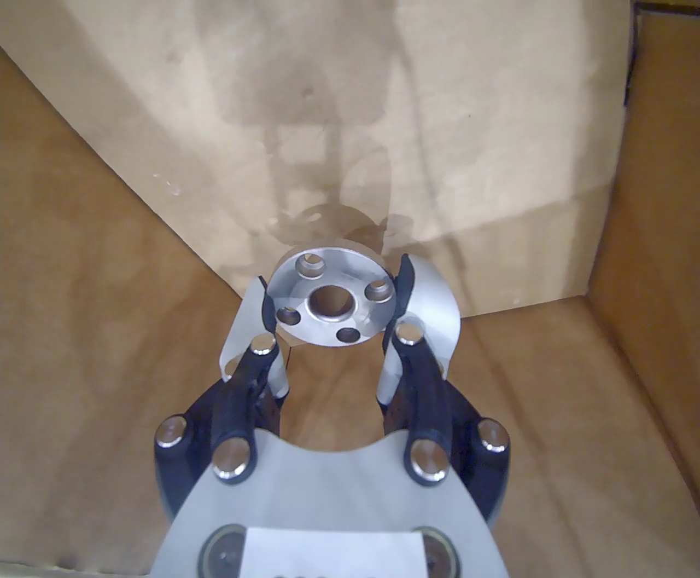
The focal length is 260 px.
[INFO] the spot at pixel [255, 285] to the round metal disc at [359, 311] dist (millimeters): 47
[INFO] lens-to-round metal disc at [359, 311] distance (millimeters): 114
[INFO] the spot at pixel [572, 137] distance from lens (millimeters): 96
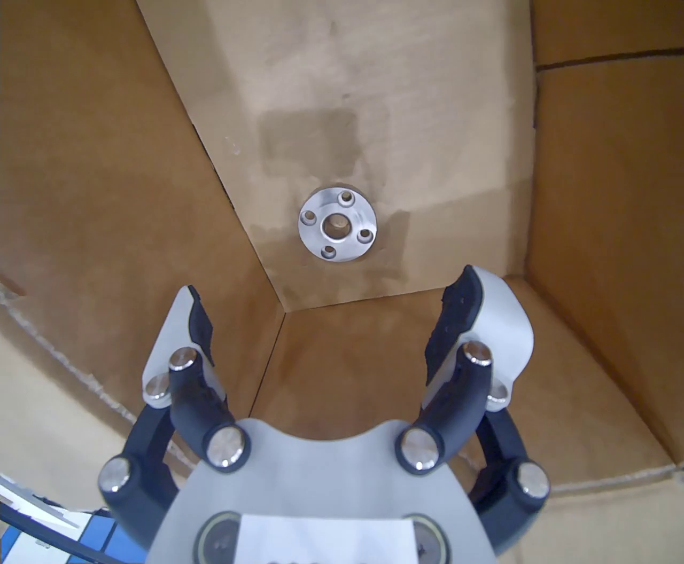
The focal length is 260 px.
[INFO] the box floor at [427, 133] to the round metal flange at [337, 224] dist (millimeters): 84
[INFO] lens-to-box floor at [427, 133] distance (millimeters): 162
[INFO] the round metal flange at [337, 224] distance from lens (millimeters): 185
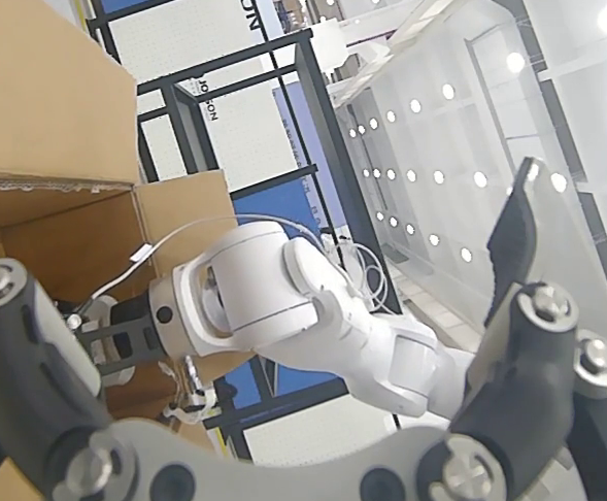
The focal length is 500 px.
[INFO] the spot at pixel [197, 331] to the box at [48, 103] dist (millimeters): 217
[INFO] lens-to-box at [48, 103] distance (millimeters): 307
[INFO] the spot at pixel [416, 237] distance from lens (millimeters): 7131
